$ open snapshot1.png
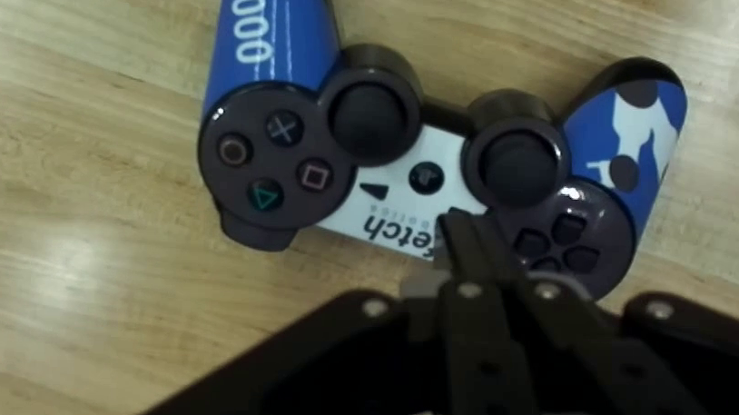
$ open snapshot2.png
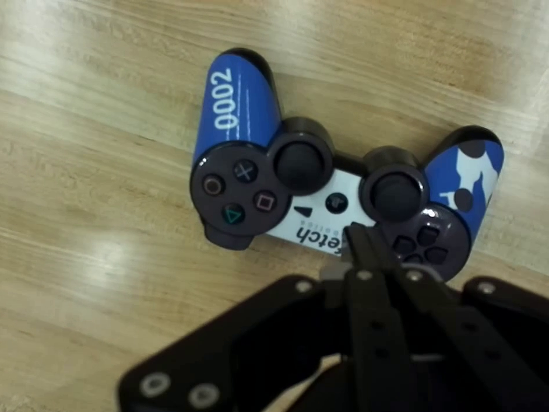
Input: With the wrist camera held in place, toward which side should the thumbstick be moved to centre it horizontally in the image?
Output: Left
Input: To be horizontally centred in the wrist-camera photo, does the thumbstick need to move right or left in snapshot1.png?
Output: Left
